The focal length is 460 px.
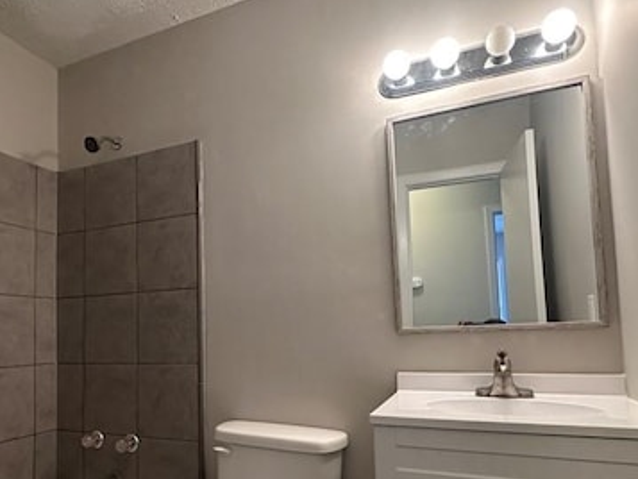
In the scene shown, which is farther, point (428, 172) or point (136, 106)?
point (136, 106)

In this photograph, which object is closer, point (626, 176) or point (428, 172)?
point (626, 176)

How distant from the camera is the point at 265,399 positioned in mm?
1627

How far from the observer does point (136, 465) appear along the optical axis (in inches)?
67.0

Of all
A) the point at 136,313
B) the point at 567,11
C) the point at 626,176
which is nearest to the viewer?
the point at 626,176

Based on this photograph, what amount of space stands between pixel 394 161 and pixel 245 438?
106 cm

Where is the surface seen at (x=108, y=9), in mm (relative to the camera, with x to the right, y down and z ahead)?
(-874, -916, 1951)

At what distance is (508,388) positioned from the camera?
53.5 inches

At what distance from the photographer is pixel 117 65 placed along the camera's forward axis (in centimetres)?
216

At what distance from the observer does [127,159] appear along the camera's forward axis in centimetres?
200

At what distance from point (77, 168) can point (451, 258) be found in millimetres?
1692

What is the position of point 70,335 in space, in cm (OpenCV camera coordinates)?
(-114, 44, 194)

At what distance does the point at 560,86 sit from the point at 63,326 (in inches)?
82.7

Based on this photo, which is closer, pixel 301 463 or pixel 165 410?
pixel 301 463

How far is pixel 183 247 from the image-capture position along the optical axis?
5.97 feet

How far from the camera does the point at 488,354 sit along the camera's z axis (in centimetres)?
146

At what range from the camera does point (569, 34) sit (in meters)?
1.53

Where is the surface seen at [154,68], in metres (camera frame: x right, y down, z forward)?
(-0.74, -0.73, 2.08)

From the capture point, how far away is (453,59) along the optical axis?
1.62 meters

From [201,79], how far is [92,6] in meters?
0.51

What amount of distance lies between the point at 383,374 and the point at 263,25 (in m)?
1.42

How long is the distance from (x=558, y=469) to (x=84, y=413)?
178 centimetres

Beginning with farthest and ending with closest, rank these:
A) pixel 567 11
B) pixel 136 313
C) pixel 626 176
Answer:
pixel 136 313, pixel 567 11, pixel 626 176
